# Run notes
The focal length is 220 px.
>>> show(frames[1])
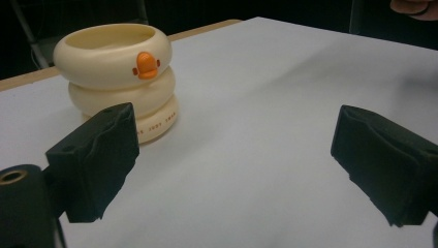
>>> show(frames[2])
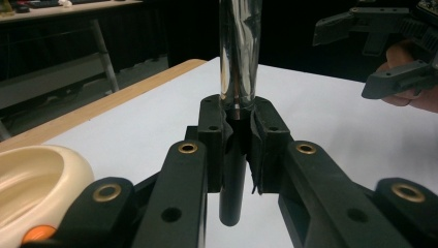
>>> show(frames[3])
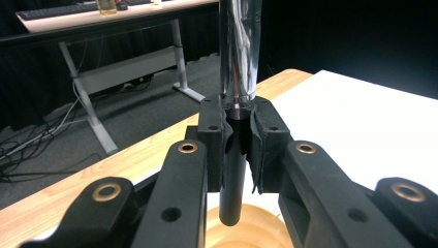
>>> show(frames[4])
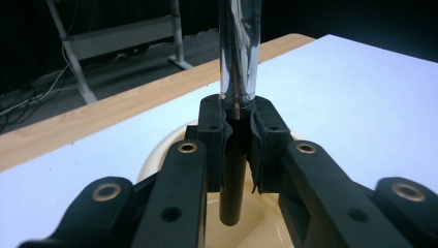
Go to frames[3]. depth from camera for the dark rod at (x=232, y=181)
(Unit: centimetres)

Approximately 11.3 centimeters.

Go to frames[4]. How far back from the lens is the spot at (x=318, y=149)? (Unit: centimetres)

Approximately 7.7 centimeters.

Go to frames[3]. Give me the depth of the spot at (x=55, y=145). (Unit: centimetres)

Approximately 142.5 centimeters.

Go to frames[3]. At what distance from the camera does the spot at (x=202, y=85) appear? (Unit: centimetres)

Approximately 199.1 centimeters.

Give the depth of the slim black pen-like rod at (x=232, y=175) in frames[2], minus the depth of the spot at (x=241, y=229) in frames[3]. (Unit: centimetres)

-7.8 centimeters.

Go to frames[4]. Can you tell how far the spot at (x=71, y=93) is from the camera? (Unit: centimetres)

Approximately 152.3 centimeters.

